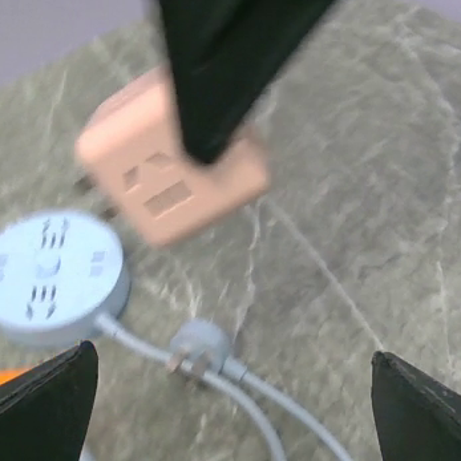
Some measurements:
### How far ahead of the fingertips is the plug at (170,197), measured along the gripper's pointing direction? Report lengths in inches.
Roughly 3.0 inches.

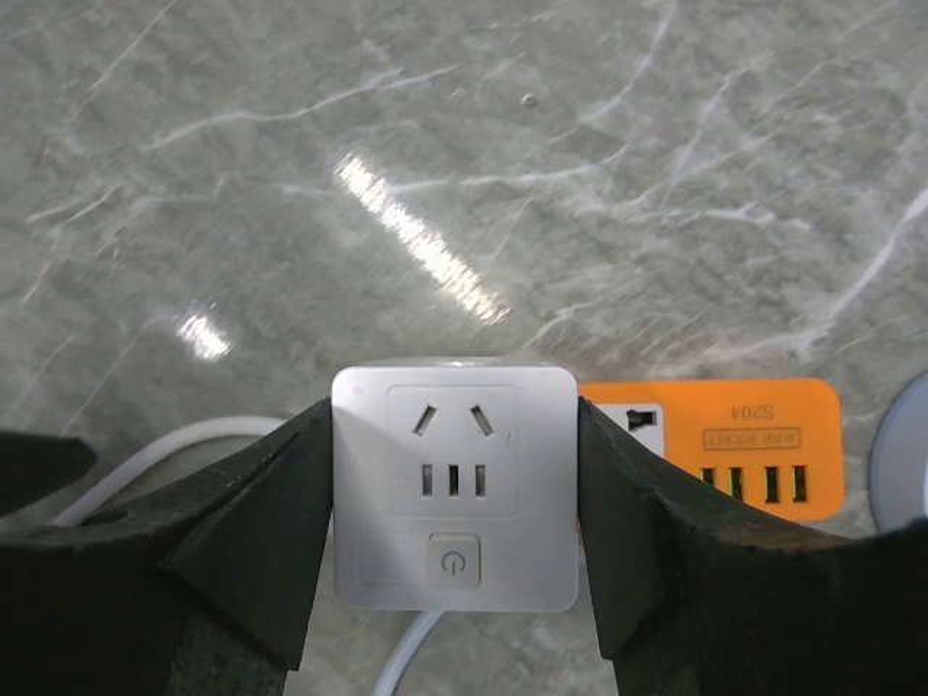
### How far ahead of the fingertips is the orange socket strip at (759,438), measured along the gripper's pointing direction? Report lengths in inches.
Roughly 0.8 inches.

